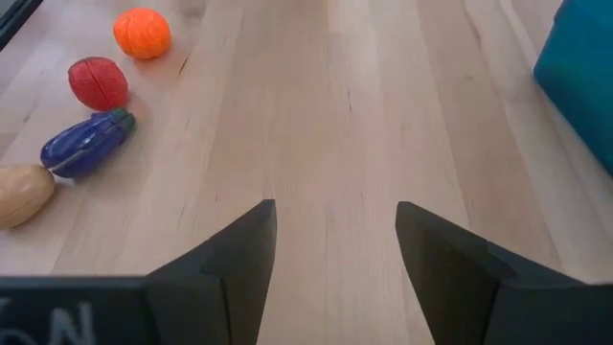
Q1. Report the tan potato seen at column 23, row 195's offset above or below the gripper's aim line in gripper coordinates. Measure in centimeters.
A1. down by 3.6 centimeters

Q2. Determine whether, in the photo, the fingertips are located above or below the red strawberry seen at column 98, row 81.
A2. below

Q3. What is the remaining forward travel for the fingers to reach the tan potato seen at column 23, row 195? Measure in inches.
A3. about 4.0 inches

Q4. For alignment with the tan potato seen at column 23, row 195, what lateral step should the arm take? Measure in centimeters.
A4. left by 20.9 centimeters

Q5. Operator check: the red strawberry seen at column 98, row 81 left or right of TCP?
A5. left

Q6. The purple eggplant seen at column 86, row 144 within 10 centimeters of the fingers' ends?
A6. no

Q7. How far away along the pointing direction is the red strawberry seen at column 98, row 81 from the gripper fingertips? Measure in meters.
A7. about 0.177 meters

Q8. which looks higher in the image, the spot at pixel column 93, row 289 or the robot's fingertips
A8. the robot's fingertips

